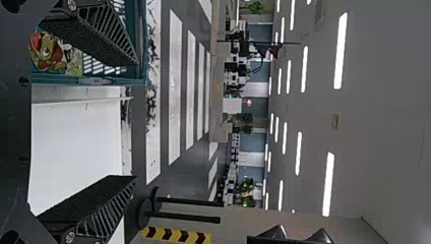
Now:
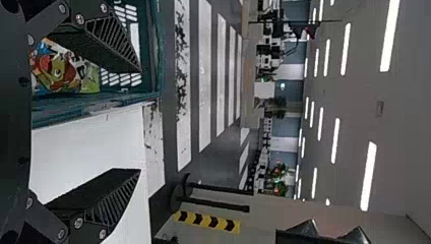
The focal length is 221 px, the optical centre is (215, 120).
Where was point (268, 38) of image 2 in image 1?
[235, 56]
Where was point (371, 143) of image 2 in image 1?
[330, 154]
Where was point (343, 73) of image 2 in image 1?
[303, 91]
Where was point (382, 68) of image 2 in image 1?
[336, 86]
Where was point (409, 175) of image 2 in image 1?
[361, 180]
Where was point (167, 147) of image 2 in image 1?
[135, 159]
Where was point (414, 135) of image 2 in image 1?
[363, 144]
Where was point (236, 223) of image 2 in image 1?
[207, 235]
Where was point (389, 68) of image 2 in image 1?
[341, 86]
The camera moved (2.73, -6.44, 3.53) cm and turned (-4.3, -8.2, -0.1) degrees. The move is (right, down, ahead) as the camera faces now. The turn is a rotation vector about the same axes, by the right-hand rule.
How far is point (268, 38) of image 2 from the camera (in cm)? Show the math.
Match in image 1: (235, 56)
Lens distortion: small
Corrected for the turn = (235, 56) rotated by (4.3, 8.2, 0.1) degrees = (269, 36)
Parallax in y = 36 - 38 = -2 px, too small to triangulate
Depth by eye ~ 863.8 cm
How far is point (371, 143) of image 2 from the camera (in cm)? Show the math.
Match in image 1: (330, 154)
Lens distortion: small
Corrected for the turn = (330, 154) rotated by (4.3, 8.2, 0.1) degrees = (372, 140)
Parallax in y = 140 - 143 = -3 px, too small to triangulate
Depth by eye ~ 366.0 cm
